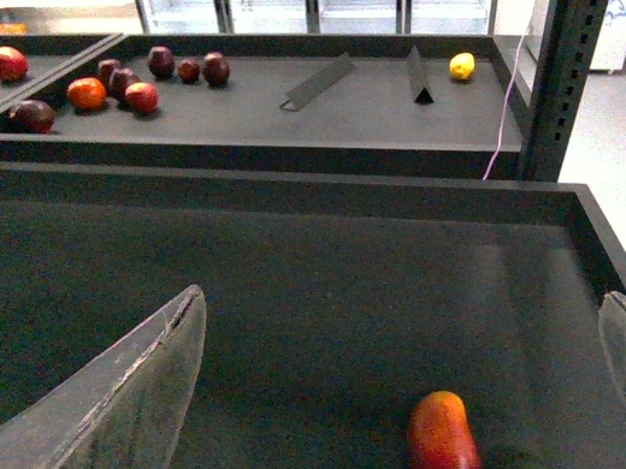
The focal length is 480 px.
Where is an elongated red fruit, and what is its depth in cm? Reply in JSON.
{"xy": [441, 443], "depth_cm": 44.6}
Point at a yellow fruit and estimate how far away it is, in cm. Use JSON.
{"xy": [462, 64], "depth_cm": 129.2}
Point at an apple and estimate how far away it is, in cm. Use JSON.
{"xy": [5, 61], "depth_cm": 133.8}
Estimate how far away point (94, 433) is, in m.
0.064
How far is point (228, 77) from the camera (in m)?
1.312
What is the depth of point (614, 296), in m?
0.096
